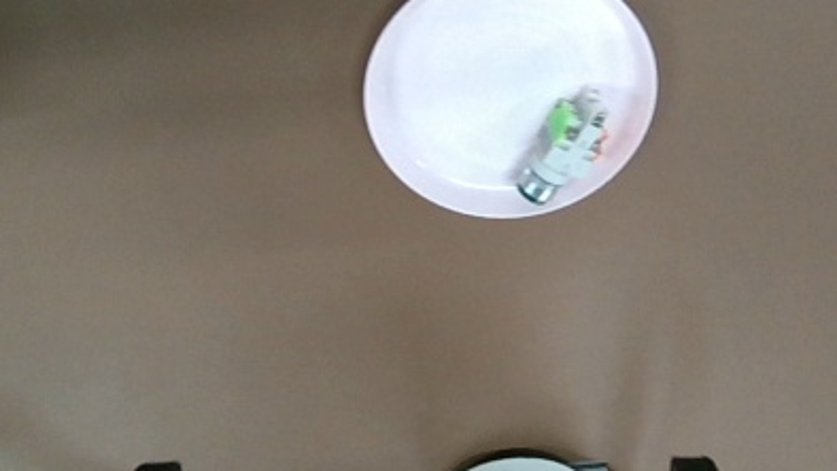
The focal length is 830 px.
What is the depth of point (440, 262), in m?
0.61
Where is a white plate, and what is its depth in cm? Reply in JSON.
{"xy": [500, 39], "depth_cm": 51.0}
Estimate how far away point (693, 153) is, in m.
0.57
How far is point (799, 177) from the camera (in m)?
0.59
